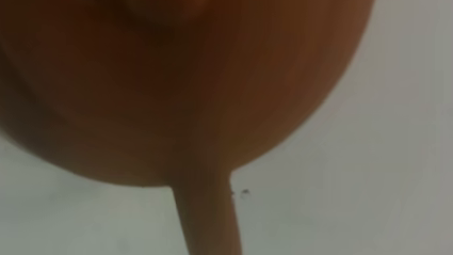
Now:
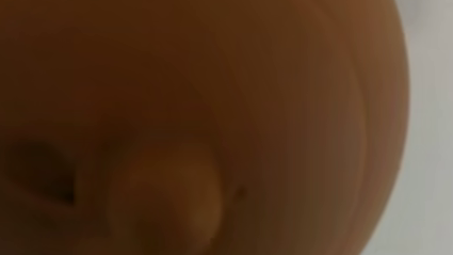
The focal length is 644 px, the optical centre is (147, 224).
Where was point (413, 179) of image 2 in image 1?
[437, 22]
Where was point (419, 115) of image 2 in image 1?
out of view
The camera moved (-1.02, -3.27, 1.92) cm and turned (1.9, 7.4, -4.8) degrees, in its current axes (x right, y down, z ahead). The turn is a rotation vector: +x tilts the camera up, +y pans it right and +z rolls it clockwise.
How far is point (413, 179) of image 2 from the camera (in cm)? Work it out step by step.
Same point in image 1: (437, 22)
Lens distortion: small
Without the rotation = (437, 22) rotated by (-1.9, -7.4, 4.8) degrees = (354, 74)
Parallax in y = 74 - 179 = -105 px
Pixels from centre = 74 - 224 = -150 px
Depth = (focal length * move down - pixels from centre * move ahead) / parallax = (644 * (-3.27) - (-150) * 1.92) / (-105) = (-2105.88 - (-288)) / (-105) = -1817.88 / (-105) = 17.3 cm
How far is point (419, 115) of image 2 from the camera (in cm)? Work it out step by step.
Same point in image 1: out of view, so can't triangulate
Estimated depth ≈ 17.1 cm
